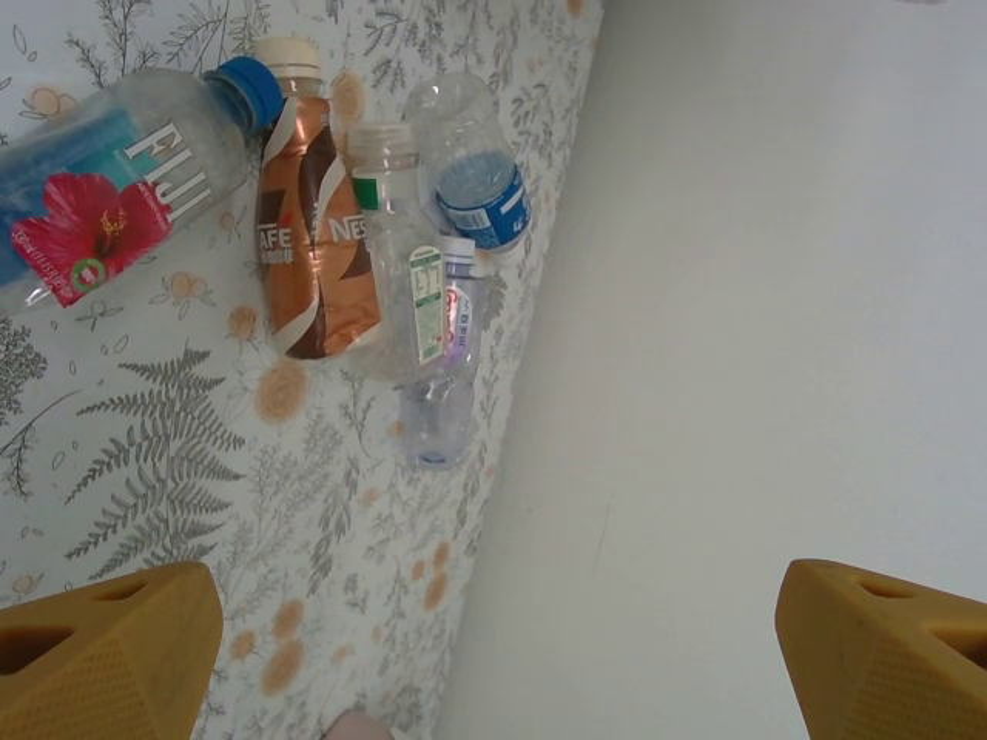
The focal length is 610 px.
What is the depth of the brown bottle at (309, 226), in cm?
30.7
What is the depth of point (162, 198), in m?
0.232
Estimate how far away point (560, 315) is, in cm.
71.4
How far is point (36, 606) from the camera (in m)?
0.076
